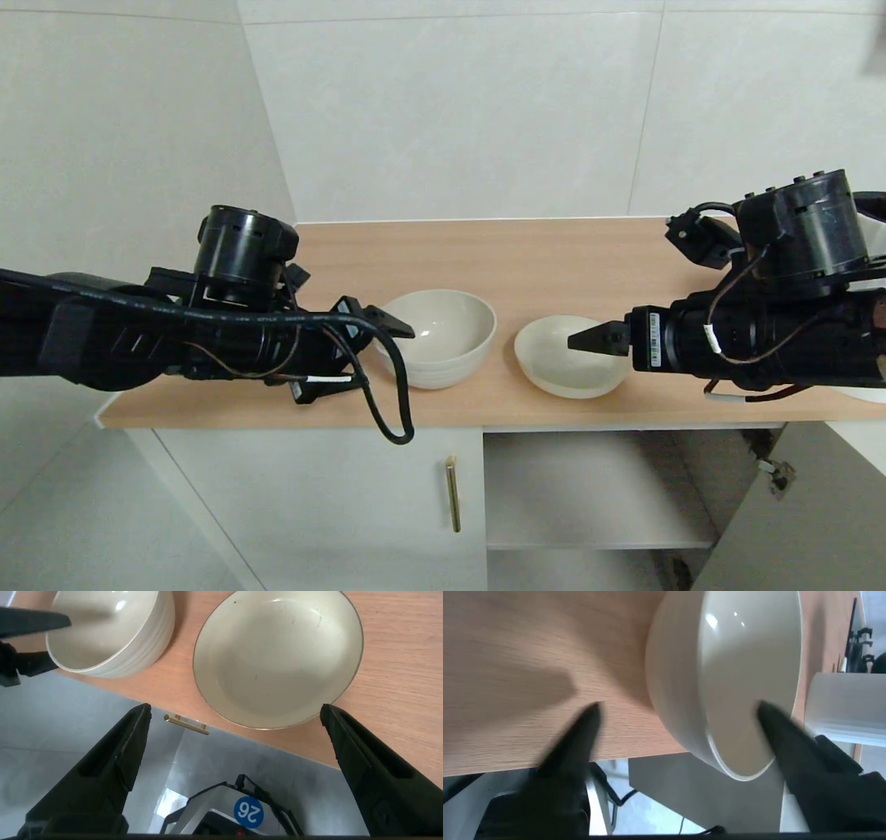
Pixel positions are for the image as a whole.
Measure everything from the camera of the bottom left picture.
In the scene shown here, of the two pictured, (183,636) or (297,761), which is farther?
(297,761)

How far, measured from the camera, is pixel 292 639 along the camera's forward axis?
0.806ft

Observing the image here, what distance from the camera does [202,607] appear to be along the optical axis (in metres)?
0.305

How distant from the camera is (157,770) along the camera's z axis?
1039mm

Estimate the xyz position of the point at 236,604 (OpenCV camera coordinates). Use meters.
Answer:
(0.020, -0.130, 0.269)

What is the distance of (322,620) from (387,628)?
6.0 cm

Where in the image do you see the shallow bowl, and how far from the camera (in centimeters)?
(277,657), 24.6 centimeters

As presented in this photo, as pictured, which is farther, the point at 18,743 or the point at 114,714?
the point at 114,714

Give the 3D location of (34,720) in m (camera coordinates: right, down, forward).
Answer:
(-0.405, 0.014, 0.495)

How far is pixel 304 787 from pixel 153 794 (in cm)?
68.0

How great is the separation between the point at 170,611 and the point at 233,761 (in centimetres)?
85.5

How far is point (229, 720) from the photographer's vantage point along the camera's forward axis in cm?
23.3

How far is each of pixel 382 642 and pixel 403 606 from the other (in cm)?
4.2

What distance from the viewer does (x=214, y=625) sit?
273 mm

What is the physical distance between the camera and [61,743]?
22.14 inches

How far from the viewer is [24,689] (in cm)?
46.1

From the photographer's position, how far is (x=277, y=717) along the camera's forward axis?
0.743 feet

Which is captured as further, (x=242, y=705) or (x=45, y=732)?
(x=45, y=732)
